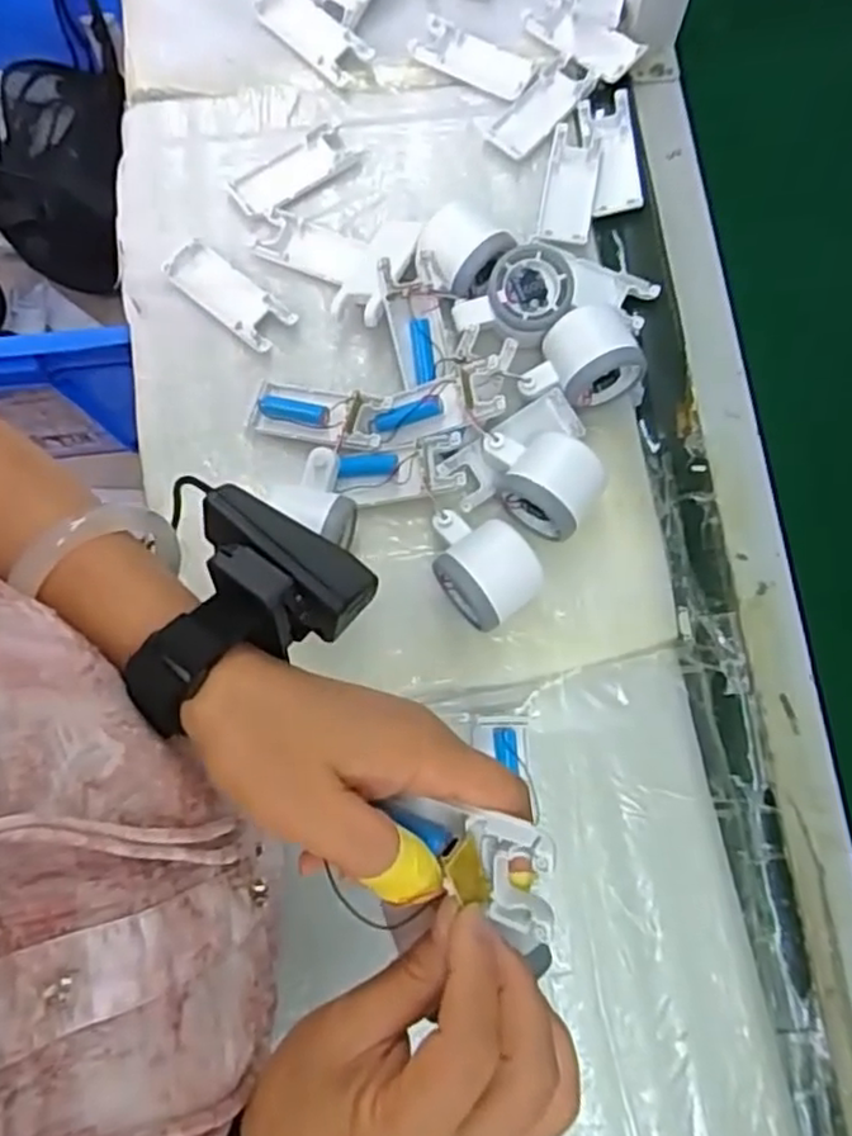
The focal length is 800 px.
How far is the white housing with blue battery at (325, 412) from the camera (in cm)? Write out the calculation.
Edge pixels: (249, 423), (381, 436)
Physical size: about 9.3 cm
Size in the image = sqrt((381 - 249)^2 + (436 - 423)^2) = 133 px
Depth = focal length * physical size / size in the image = 800 * 9.3 / 133 = 55.9 cm
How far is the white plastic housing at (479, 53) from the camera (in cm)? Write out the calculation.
Edge pixels: (411, 40), (521, 93)
Physical size: about 10.0 cm
Size in the image = sqrt((521 - 411)^2 + (93 - 40)^2) = 122 px
Depth = focal length * physical size / size in the image = 800 * 10.0 / 122 = 65.6 cm
